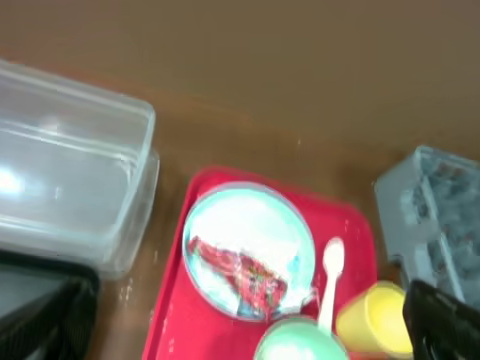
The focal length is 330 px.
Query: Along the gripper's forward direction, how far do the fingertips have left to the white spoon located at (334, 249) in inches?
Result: 13 inches
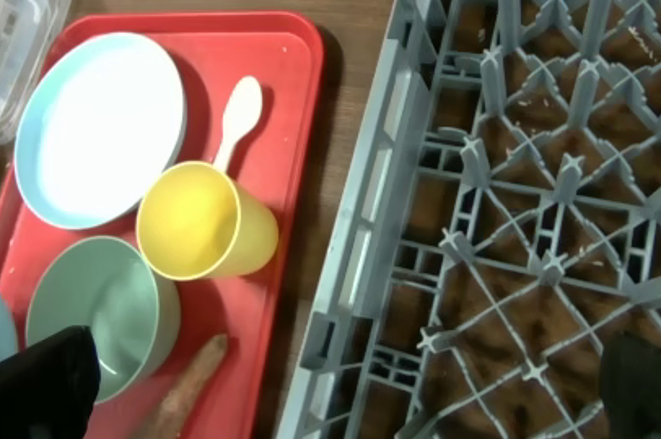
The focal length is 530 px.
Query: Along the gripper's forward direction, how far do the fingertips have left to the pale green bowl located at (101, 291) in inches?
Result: 11 inches
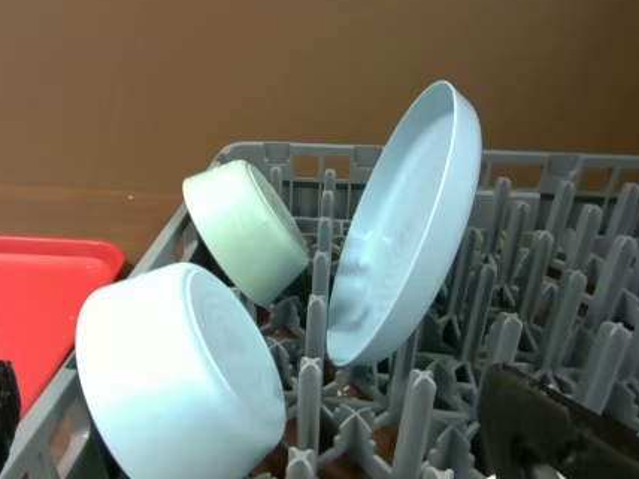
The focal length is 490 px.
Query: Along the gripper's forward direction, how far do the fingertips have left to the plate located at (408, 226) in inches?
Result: 9 inches
